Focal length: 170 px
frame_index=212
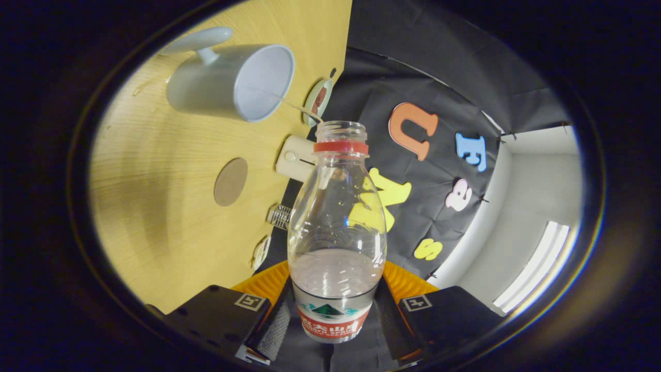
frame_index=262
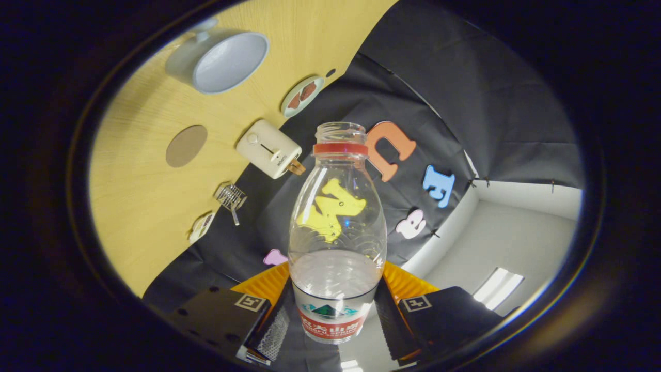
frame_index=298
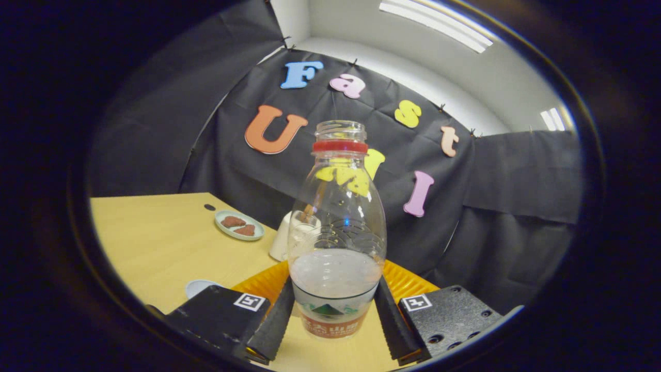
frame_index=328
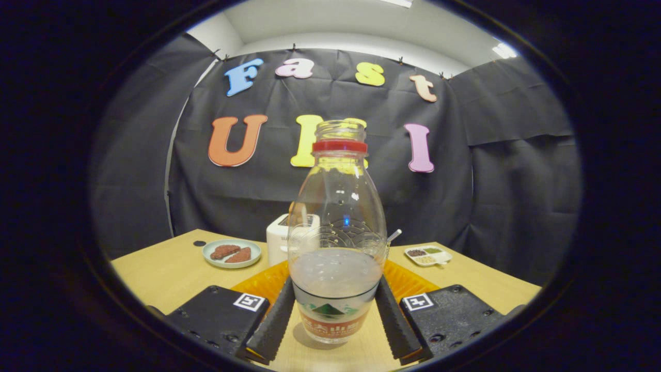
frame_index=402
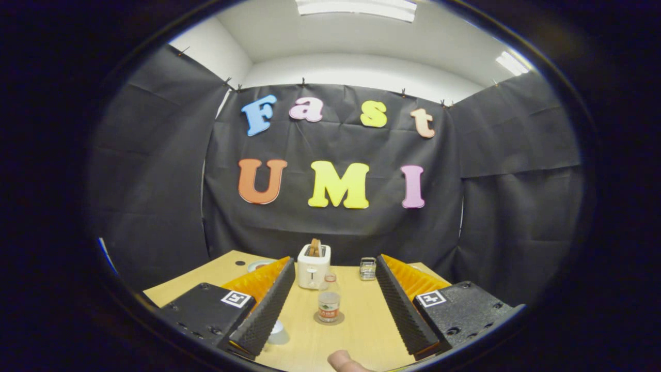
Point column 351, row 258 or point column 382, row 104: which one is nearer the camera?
Point column 351, row 258
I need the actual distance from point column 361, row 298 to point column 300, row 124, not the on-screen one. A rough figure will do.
113 cm
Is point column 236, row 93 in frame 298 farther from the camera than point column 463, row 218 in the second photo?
No
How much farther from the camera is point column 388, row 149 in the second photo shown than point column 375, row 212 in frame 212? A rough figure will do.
78 cm
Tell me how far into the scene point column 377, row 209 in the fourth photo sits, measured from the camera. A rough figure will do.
9 cm
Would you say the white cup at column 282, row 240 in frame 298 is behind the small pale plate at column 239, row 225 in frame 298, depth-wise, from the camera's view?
No
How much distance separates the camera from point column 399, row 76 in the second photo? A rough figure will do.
66 cm
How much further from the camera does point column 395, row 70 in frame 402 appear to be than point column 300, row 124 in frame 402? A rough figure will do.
21 cm
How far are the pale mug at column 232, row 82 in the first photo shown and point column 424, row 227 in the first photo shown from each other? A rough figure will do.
122 cm
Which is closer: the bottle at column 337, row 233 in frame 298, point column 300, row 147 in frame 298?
The bottle at column 337, row 233 in frame 298
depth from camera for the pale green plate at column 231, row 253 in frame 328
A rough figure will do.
43 cm
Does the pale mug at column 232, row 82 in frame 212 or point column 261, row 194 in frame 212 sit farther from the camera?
Point column 261, row 194 in frame 212
